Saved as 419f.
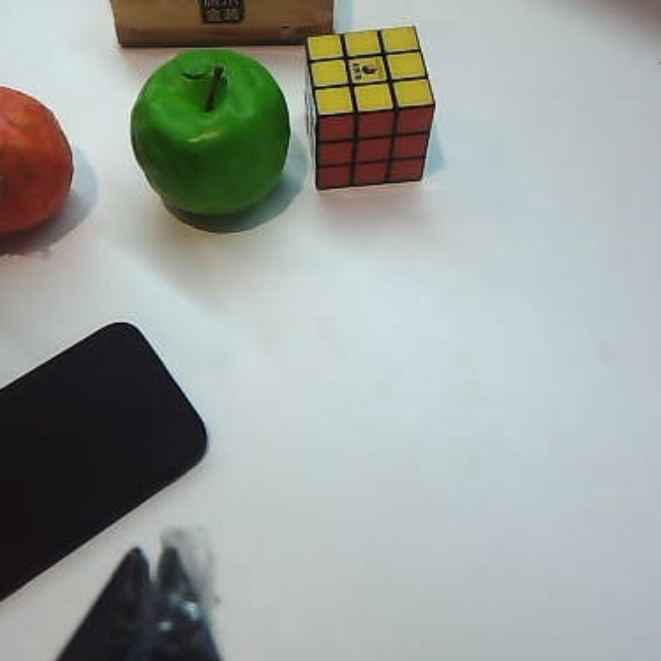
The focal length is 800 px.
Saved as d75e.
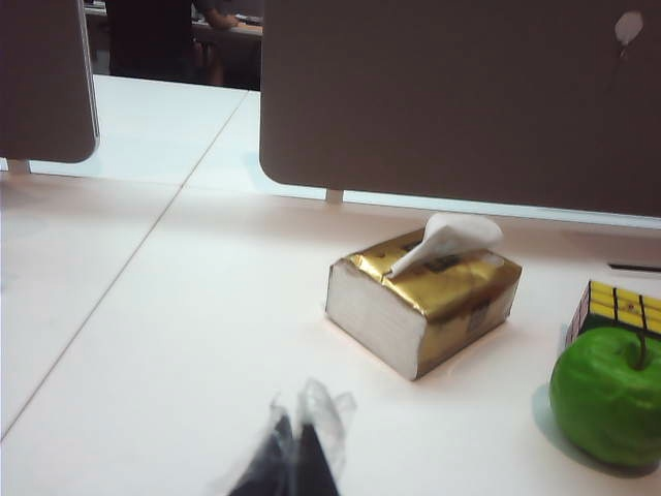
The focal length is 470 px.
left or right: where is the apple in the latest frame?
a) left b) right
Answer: b
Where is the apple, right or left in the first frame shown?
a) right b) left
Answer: b
